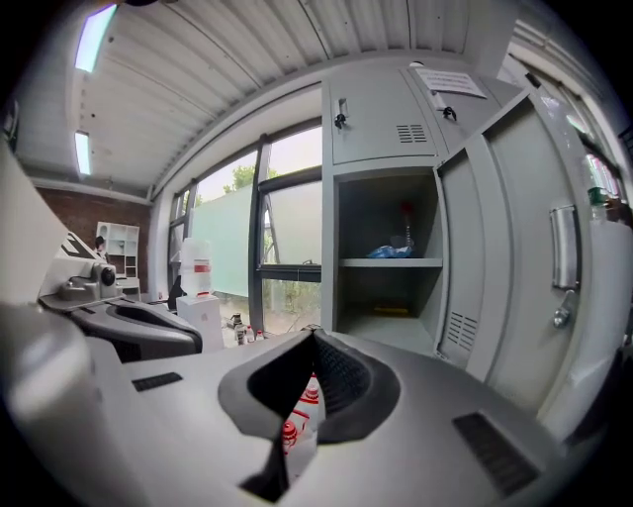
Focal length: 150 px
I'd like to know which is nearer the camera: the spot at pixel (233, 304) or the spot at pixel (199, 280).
The spot at pixel (199, 280).
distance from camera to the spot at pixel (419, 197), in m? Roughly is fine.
About 0.4 m.
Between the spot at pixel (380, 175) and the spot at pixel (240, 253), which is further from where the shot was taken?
The spot at pixel (240, 253).
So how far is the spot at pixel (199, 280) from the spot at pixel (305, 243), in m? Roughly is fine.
About 0.9 m.
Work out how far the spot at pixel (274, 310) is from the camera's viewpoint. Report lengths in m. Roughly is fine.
About 1.4 m.
